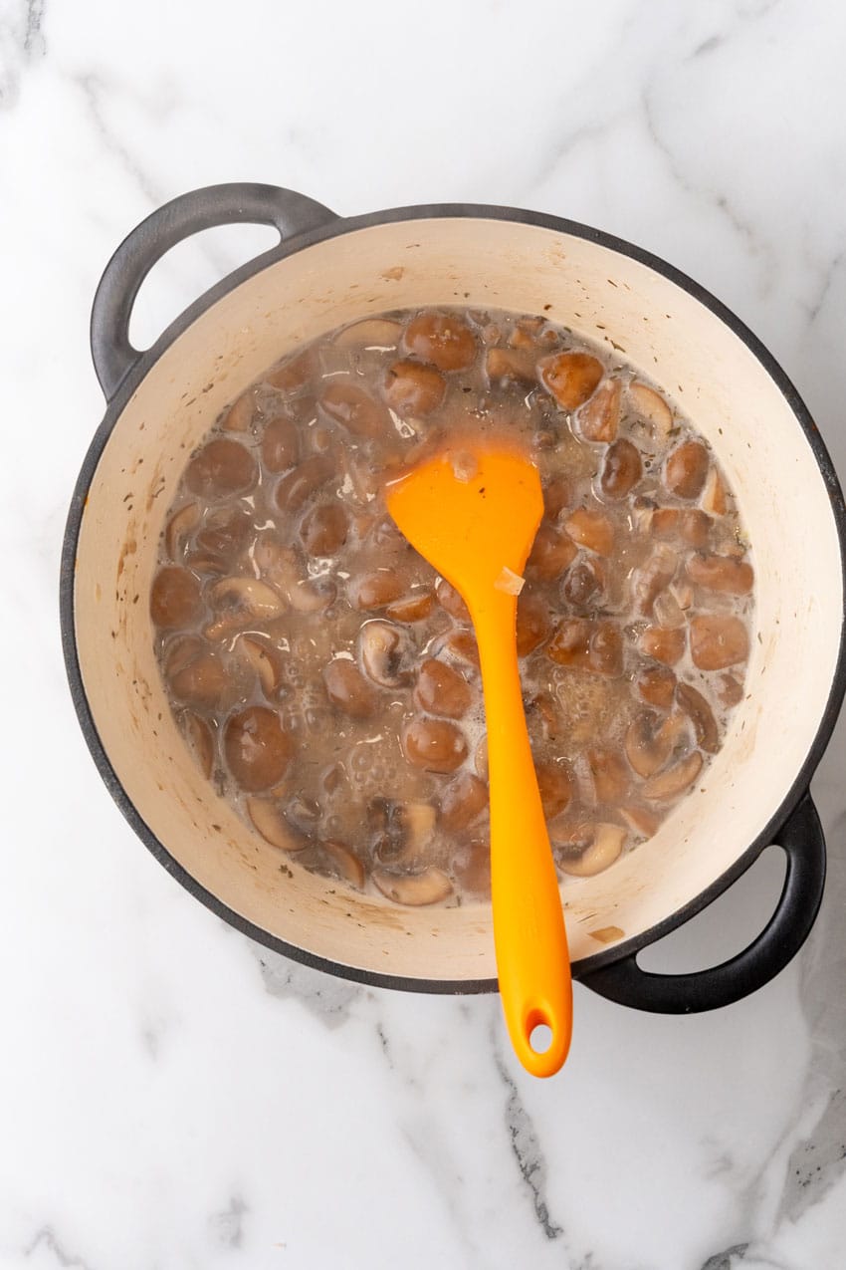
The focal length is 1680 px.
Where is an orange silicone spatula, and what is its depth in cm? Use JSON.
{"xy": [487, 568], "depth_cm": 65.8}
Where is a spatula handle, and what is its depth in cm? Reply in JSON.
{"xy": [523, 859], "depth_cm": 62.4}
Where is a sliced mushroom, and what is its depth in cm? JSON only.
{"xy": [243, 605], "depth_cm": 68.5}
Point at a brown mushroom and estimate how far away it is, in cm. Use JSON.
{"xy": [414, 887], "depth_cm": 68.8}
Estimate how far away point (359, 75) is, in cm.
70.3
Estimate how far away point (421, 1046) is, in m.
0.703
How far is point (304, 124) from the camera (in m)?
0.703
